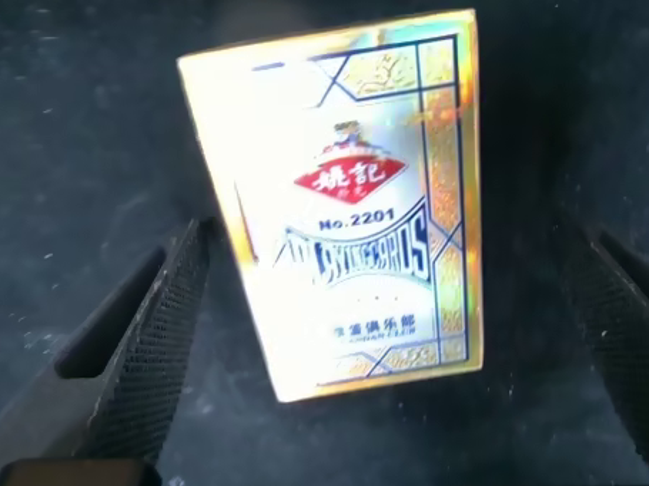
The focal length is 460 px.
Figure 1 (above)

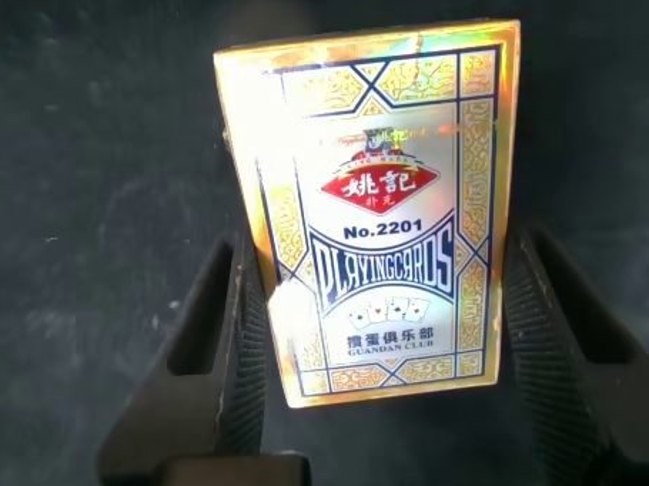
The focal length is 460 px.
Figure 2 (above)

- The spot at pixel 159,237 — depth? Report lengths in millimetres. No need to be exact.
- 144 mm
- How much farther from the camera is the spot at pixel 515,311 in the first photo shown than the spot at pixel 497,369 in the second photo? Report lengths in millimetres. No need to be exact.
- 22 mm
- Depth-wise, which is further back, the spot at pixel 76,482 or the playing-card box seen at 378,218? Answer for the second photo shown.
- the spot at pixel 76,482
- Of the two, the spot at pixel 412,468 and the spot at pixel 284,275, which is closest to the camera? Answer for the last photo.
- the spot at pixel 284,275
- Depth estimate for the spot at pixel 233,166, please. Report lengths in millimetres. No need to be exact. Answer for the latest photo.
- 135 mm
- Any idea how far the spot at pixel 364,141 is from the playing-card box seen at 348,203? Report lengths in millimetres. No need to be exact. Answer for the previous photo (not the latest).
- 15 mm
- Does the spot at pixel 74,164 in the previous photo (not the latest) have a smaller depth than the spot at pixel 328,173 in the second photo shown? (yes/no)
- no
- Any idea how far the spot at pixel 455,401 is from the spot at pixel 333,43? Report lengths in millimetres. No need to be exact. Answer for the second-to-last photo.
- 126 mm
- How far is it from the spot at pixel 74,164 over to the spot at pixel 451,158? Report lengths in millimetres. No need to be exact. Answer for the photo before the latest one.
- 93 mm
